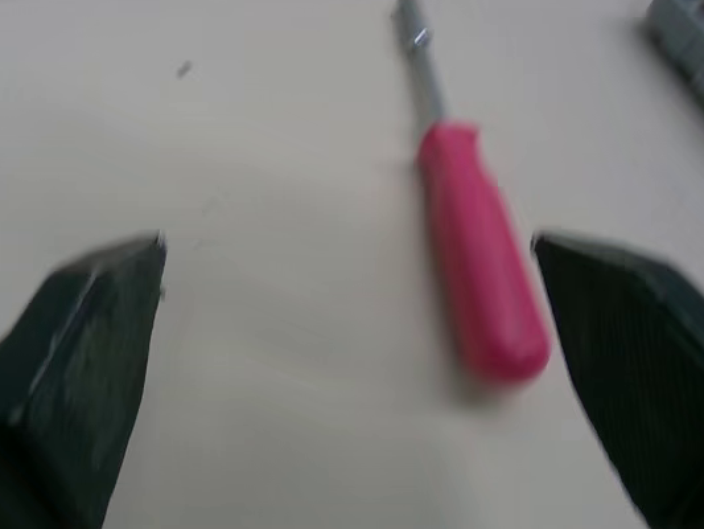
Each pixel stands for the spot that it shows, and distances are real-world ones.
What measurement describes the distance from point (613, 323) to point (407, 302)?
77 mm

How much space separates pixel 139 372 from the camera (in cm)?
8.2

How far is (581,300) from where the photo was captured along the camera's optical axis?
0.274ft

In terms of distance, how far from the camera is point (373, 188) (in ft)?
0.573

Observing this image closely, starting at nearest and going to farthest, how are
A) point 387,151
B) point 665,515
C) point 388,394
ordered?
1. point 665,515
2. point 388,394
3. point 387,151

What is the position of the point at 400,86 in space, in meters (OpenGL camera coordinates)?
(0.020, 0.072, -0.209)

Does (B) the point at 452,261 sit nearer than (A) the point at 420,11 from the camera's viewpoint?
Yes

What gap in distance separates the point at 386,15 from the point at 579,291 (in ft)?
0.650

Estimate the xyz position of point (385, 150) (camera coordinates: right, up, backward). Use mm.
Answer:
(12, 41, -187)

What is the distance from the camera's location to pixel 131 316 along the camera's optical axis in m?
0.079

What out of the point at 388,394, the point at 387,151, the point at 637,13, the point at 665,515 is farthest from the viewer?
the point at 637,13

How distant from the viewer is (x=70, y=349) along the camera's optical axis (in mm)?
60

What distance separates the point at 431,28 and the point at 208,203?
144 mm

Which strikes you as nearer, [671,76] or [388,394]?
[388,394]

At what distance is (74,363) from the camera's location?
2.38 inches

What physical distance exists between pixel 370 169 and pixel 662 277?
121mm

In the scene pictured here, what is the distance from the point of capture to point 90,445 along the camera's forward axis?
0.210 ft

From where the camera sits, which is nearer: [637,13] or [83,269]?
[83,269]

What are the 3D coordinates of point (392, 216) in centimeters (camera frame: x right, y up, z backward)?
(1.3, 1.6, -16.8)

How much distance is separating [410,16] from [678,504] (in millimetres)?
223

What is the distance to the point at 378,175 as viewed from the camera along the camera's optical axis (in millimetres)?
179

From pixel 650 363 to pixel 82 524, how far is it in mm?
74

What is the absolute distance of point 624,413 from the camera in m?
0.074
